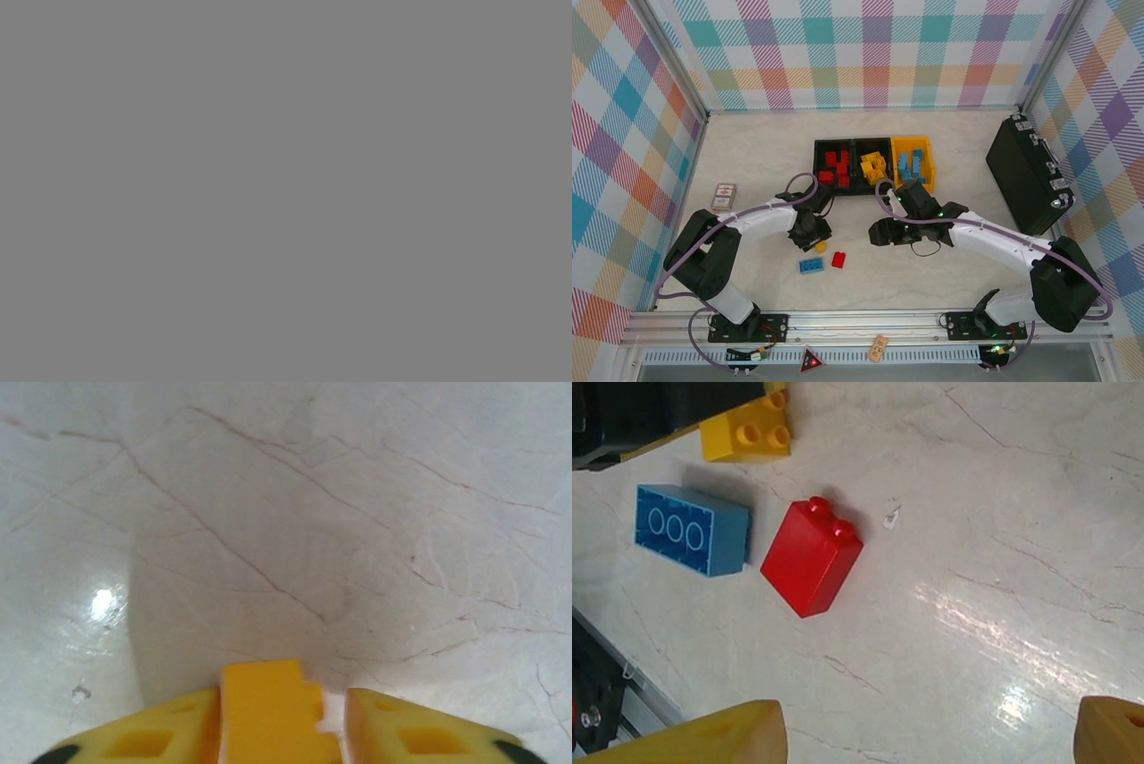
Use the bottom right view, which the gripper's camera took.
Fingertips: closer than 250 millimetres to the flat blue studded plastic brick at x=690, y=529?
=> yes
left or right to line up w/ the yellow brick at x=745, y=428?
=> Left for the yellow brick at x=745, y=428.
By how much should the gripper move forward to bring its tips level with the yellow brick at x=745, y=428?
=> Something like 5.8 inches.
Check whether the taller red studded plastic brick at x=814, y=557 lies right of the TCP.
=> no
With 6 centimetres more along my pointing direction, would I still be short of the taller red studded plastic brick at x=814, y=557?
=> yes
